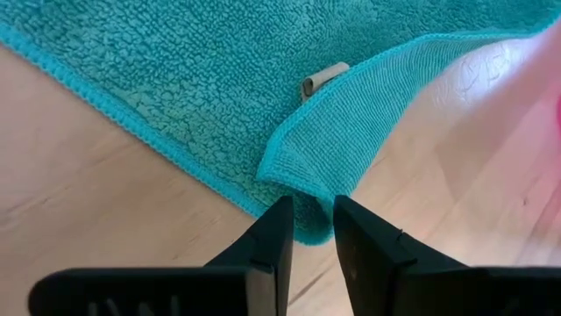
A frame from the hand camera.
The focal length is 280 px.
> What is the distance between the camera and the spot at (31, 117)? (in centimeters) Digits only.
8.5
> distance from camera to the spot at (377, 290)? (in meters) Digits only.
0.063
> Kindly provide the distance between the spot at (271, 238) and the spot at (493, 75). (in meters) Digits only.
0.241
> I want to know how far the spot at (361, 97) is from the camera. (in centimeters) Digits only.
14.5
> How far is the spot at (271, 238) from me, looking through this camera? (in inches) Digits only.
2.7
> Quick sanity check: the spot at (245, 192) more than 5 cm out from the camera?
Yes
